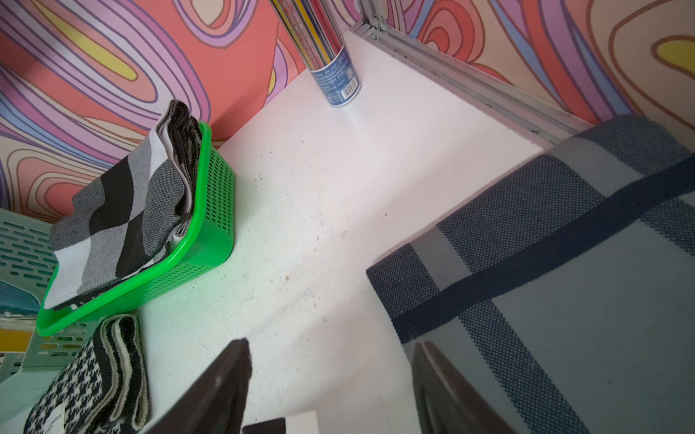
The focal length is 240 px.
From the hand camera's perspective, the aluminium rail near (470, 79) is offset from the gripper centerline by 10 cm up.
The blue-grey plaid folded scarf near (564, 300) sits 20 cm from the gripper's fingertips.
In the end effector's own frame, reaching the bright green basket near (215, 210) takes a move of 19 cm to the left, 7 cm down and 27 cm forward.
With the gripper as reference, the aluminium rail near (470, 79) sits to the right.
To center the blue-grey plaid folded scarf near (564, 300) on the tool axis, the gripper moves 17 cm to the right and 5 cm down.
